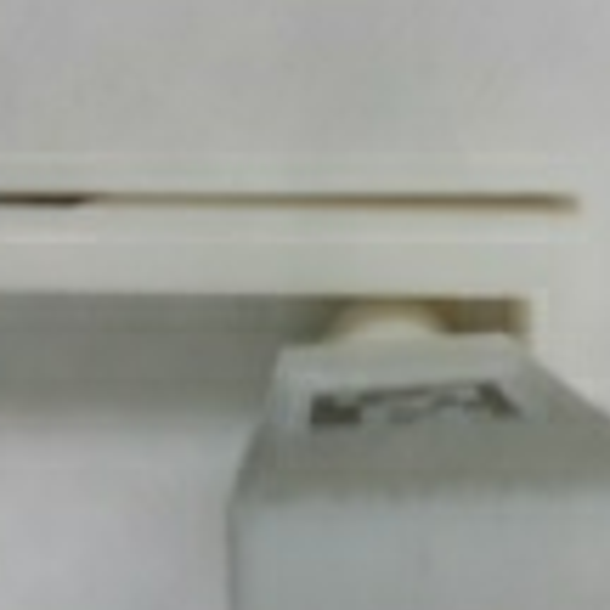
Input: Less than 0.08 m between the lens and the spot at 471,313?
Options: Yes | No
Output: No
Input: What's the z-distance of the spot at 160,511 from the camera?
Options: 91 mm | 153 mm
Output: 153 mm
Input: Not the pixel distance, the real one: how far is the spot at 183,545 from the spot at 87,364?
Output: 23 mm.
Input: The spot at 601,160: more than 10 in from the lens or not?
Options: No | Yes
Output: No
